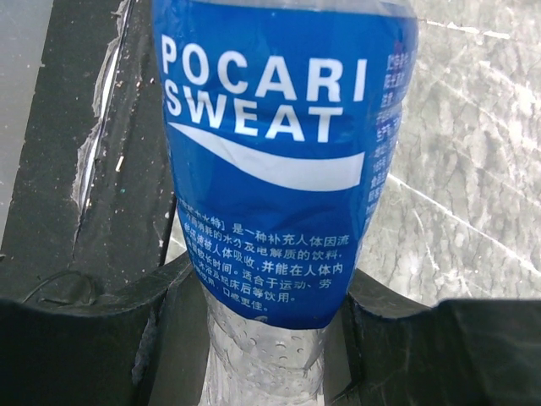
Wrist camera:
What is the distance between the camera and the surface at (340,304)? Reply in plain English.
Close to 0.078 m.

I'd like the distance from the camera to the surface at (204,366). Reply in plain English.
Estimated at 0.119 m.

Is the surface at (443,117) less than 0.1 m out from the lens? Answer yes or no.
no

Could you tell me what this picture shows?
A clear plastic Pocari Sweat bottle with a blue label is held between two dark gripper fingers, above a dark strip and a grey marbled surface.

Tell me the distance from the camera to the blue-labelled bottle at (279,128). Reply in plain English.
0.053 m from the camera.

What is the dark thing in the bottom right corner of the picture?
It's one of the gripper's black fingers.

